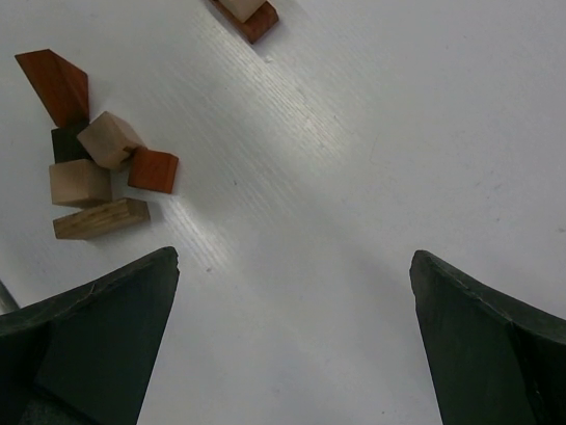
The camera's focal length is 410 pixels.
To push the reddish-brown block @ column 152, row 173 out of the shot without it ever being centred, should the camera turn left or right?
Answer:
right
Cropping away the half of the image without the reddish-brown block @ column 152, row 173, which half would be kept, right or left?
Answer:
left
